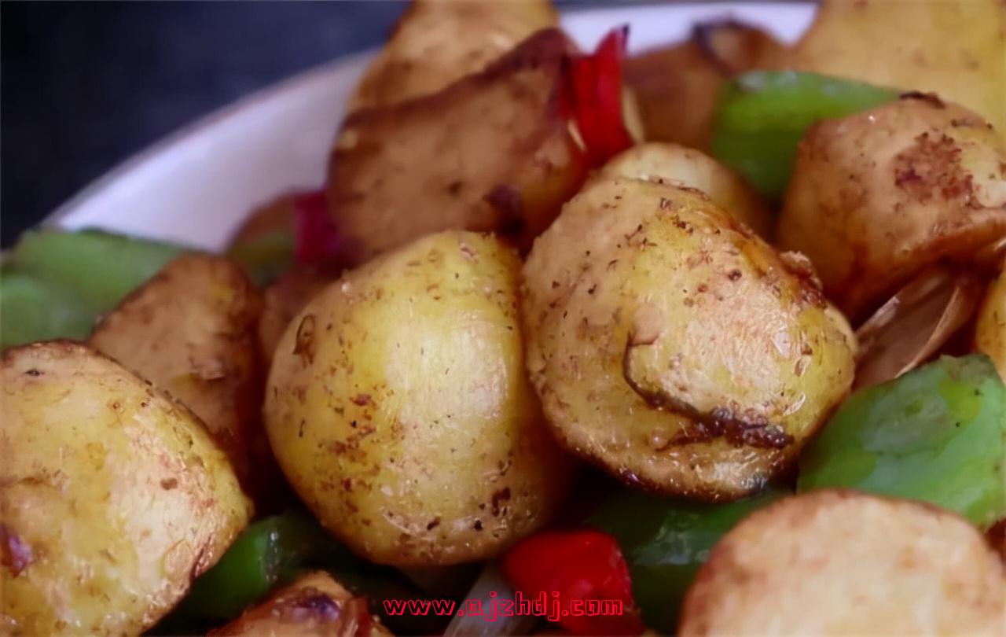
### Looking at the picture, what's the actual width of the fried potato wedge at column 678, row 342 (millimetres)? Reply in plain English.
The true width of the fried potato wedge at column 678, row 342 is 36 millimetres.

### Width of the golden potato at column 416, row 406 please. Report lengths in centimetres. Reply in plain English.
In reality, the golden potato at column 416, row 406 is 3.6 centimetres wide.

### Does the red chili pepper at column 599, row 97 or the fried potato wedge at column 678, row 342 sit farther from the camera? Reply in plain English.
As for the red chili pepper at column 599, row 97 and the fried potato wedge at column 678, row 342, the farther away is the red chili pepper.

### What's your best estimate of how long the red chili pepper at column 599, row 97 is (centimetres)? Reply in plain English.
A ruler laid along the red chili pepper at column 599, row 97 would read about 1.8 centimetres.

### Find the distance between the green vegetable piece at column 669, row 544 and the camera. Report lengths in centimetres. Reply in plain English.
Measured from the camera, the green vegetable piece at column 669, row 544 is 16.5 centimetres away.

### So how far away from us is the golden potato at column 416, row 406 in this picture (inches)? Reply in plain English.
The distance from the camera to the golden potato at column 416, row 406 is 6.6 inches.

